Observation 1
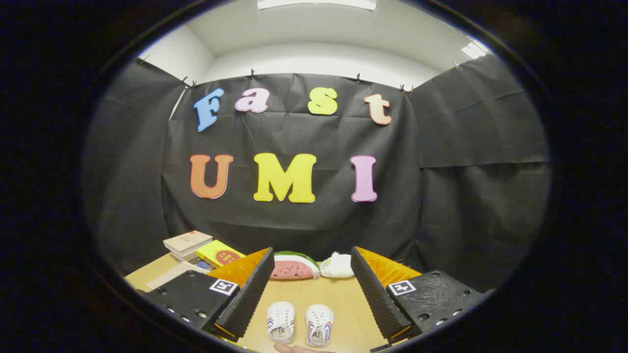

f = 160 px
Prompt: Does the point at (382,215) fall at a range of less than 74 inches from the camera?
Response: Yep.

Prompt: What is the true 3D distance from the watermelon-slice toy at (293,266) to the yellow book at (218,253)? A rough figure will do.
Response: 14 inches.

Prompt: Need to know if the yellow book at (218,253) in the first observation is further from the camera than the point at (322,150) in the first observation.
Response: Nope.

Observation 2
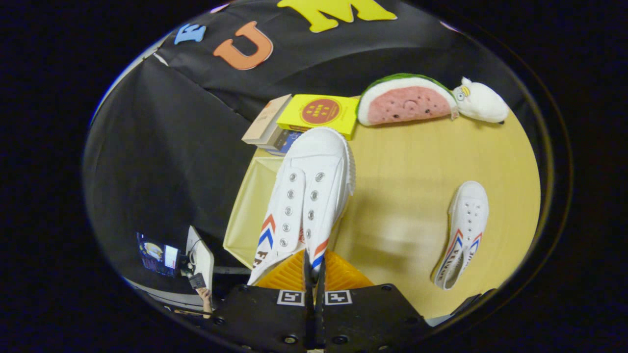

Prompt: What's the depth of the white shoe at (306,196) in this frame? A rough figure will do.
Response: 5 inches.

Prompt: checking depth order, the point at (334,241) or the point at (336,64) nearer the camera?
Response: The point at (334,241).

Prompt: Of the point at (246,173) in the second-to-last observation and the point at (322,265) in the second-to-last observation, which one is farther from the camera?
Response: The point at (246,173) in the second-to-last observation.

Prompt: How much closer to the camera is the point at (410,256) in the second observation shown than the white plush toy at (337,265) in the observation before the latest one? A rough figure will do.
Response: 13 inches.

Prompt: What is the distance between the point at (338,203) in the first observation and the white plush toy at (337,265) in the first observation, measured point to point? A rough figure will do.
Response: 16 inches.

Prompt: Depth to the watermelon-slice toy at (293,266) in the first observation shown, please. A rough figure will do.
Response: 22 inches.

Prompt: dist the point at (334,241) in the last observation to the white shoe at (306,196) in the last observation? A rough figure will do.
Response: 10 inches.

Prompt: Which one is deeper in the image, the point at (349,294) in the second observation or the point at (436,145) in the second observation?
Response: The point at (436,145) in the second observation.

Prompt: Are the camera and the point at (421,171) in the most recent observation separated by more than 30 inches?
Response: Nope.

